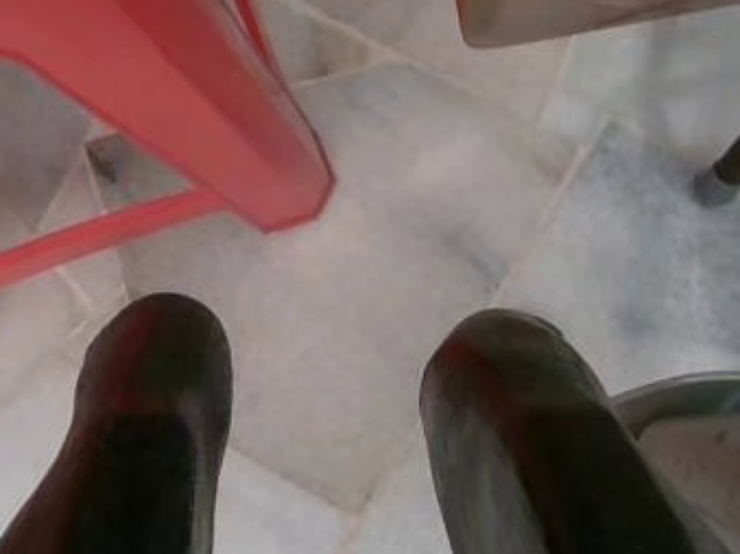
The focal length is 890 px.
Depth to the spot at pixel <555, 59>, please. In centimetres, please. ~66.2 cm
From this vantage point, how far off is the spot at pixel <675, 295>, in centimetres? ~65.0 cm
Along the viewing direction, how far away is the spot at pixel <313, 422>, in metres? ~0.647 m
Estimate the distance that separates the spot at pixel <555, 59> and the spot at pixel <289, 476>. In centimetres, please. ~35.9 cm
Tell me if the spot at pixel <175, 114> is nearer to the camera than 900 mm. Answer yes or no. Yes
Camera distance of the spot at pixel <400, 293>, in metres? ~0.653 m
